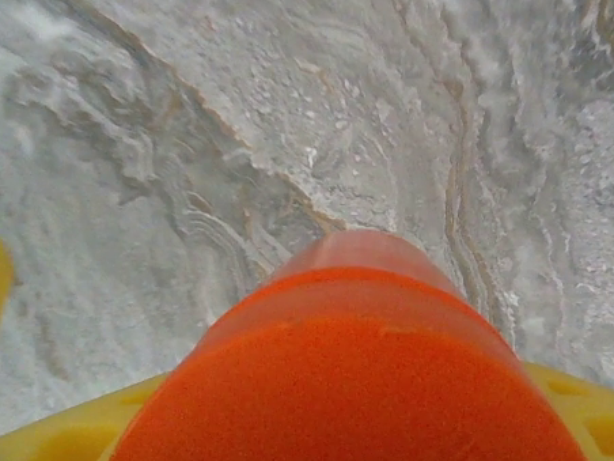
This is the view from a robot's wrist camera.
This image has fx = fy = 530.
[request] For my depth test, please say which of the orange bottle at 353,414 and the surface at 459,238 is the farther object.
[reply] the surface at 459,238
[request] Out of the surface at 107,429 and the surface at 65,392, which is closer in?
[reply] the surface at 107,429
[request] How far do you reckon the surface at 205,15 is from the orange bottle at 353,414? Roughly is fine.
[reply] 259 mm
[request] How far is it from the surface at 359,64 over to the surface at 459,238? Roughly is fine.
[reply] 95 mm
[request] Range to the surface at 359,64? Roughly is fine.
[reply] 250 mm
